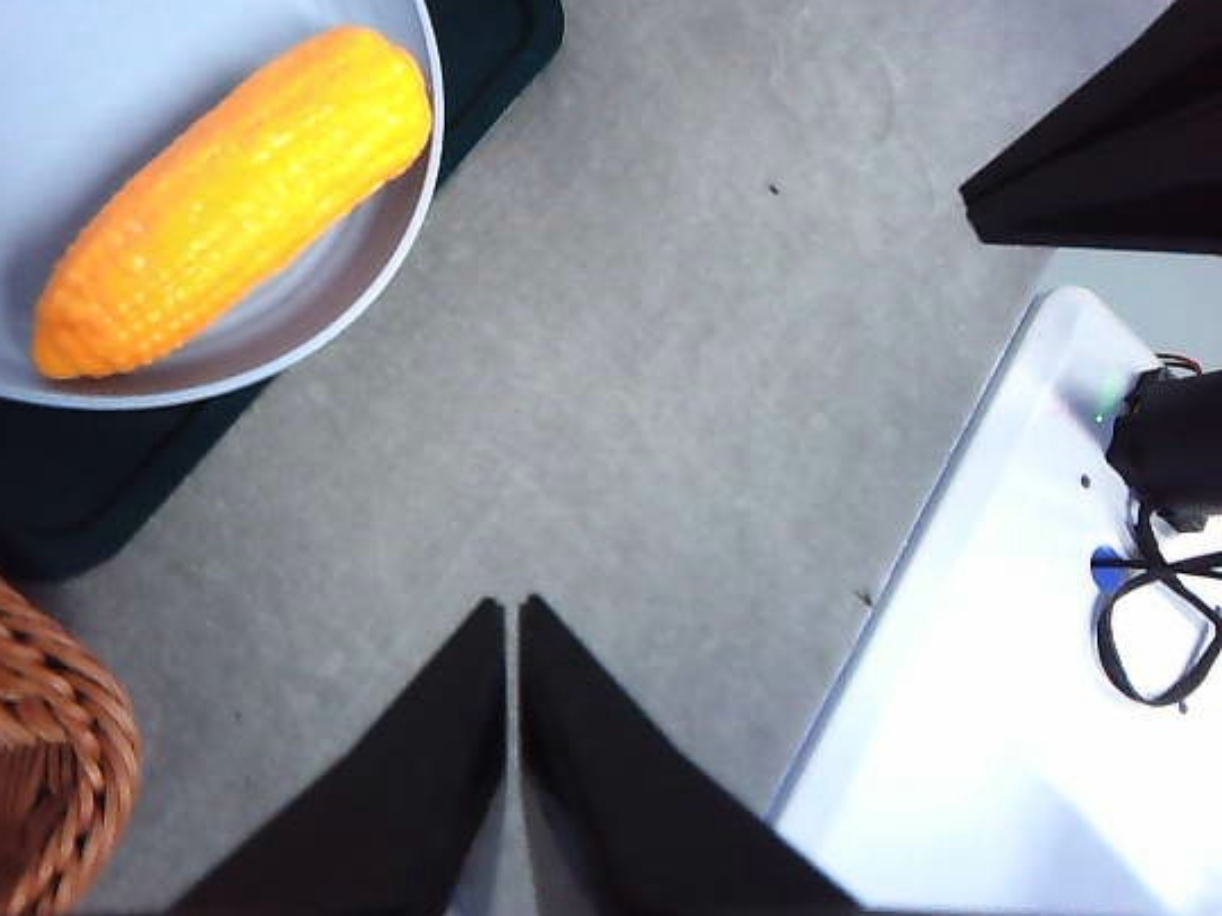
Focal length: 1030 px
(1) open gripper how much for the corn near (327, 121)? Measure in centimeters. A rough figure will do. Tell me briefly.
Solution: The real width of the corn near (327, 121) is roughly 5 centimeters.
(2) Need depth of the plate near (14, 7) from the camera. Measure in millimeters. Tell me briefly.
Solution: Looking through the camera, the plate near (14, 7) is about 316 millimeters away.
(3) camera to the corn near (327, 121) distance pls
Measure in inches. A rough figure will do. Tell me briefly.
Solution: Looking through the camera, the corn near (327, 121) is about 12 inches away.
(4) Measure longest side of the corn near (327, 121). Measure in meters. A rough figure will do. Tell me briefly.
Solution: The overall length of the corn near (327, 121) works out to 0.14 meters.
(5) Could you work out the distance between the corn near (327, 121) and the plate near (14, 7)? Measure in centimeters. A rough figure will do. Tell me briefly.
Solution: Going straight from the corn near (327, 121) to the plate near (14, 7) covers 11 centimeters.
